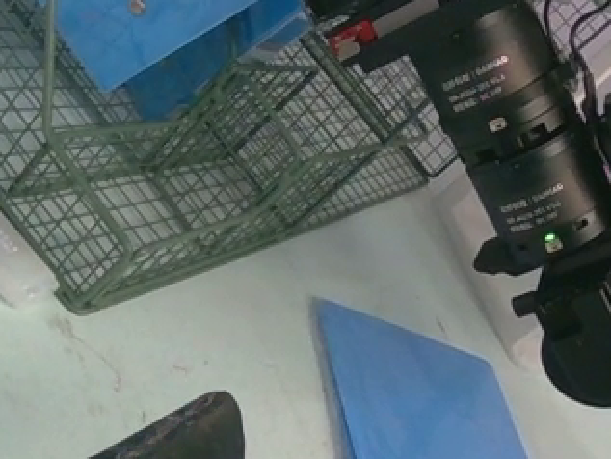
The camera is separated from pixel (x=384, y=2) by 13 in.
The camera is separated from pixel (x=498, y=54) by 13 in.
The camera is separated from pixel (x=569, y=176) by 13 in.
